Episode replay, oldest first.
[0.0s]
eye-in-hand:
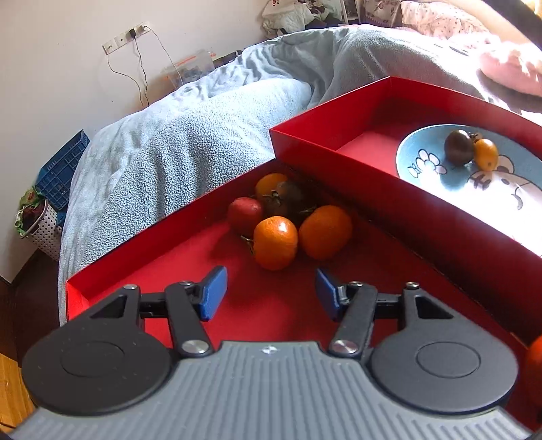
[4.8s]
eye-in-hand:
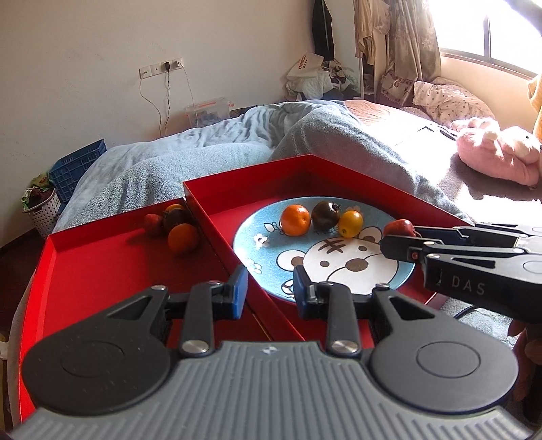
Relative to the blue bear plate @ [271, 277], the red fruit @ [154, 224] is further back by 2.8 inches.
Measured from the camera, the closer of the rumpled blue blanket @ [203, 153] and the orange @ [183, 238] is the orange.
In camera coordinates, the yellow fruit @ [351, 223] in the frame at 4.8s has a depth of 12.1 inches.
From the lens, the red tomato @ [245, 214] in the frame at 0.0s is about 7.9 inches away.
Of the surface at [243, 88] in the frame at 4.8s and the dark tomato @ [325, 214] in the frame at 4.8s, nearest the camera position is the dark tomato @ [325, 214] in the frame at 4.8s.
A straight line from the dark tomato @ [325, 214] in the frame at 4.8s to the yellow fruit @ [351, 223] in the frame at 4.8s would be 1.4 inches long.
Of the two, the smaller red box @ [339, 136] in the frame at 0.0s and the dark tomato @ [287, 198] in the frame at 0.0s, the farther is the smaller red box.
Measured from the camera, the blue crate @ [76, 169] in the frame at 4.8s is 52.7 inches away.
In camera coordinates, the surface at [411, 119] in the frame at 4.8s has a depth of 43.5 inches.
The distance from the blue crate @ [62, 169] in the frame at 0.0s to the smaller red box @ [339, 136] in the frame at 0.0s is 62.5 inches.
